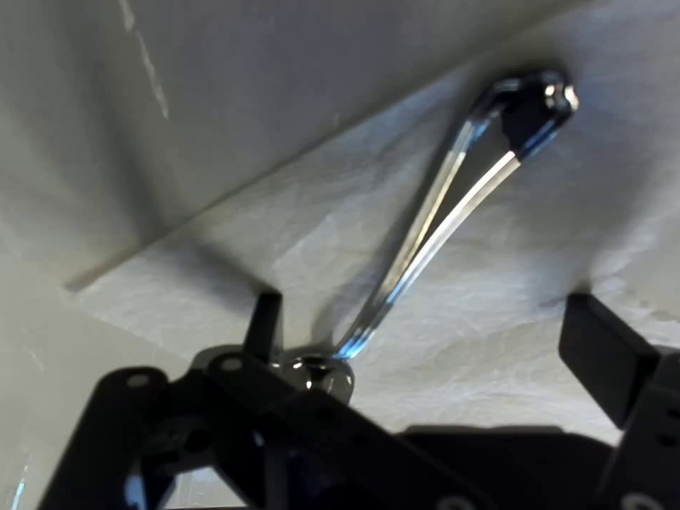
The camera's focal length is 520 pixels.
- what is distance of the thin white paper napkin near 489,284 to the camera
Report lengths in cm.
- Around 15.7 cm.
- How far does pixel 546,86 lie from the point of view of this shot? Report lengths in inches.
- Around 4.0 in.
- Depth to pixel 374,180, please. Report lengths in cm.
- Around 12.1 cm.
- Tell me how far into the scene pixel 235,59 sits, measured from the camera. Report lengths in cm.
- Around 9.6 cm.
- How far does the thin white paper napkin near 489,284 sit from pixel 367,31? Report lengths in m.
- Around 0.090 m.
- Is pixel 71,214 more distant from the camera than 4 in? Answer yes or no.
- Yes.
